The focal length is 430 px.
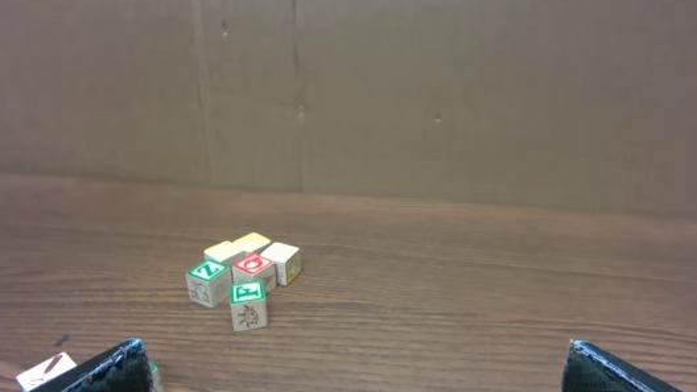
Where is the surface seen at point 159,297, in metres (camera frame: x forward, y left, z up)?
(0.418, 0.186, -0.100)

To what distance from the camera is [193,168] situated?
0.69 meters

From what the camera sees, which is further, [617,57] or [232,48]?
[232,48]

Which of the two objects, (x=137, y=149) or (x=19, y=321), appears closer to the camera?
(x=19, y=321)

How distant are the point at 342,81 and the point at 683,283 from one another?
0.47 m

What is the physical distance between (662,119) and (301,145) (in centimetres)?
48.6

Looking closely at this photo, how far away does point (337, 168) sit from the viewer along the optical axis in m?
0.65

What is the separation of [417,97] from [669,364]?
407mm

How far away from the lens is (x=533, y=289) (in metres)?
0.43

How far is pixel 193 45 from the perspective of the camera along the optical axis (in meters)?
0.61

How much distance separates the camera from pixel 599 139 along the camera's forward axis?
0.57m

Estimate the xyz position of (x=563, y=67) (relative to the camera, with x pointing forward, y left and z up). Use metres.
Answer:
(0.545, -0.274, 0.164)

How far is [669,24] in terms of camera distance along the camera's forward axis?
508 mm

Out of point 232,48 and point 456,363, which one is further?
point 232,48

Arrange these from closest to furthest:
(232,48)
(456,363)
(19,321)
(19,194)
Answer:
(456,363) → (19,321) → (232,48) → (19,194)

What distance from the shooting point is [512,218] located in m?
0.58

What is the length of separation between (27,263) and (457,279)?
474 mm

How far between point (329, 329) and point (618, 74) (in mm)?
477

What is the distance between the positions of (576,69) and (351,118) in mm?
299

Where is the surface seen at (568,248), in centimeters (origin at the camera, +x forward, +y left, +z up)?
(50.6, -26.3, -6.3)

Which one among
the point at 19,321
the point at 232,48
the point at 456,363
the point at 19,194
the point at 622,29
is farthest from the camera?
the point at 19,194

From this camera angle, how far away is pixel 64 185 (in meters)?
0.69

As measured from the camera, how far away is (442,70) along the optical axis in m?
0.57
